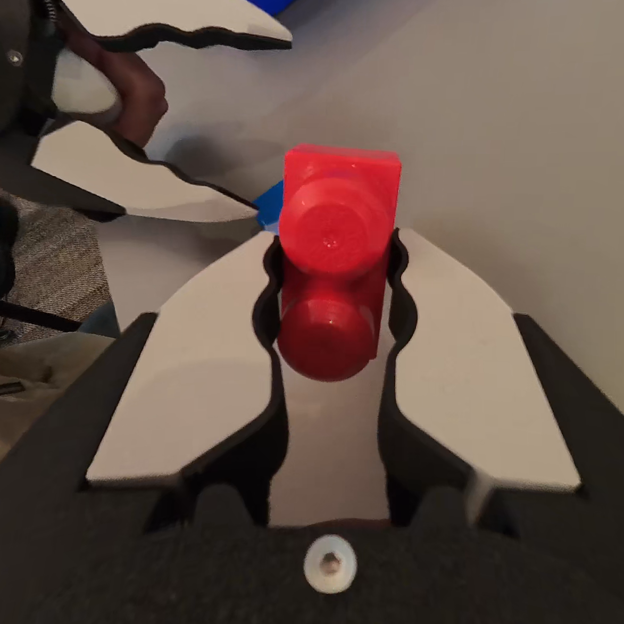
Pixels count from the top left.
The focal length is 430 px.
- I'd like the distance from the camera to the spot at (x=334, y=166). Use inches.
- It's 4.3 inches away.
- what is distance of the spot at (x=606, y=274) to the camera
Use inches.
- Close to 7.2 inches.
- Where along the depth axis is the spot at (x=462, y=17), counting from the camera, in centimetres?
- The spot at (x=462, y=17) sits about 24.5 centimetres away.
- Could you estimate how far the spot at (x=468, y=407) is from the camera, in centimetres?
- Depth: 7.3 centimetres.
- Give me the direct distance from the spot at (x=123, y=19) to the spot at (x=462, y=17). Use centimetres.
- approx 19.9 centimetres
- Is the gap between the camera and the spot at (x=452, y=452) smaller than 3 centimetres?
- no
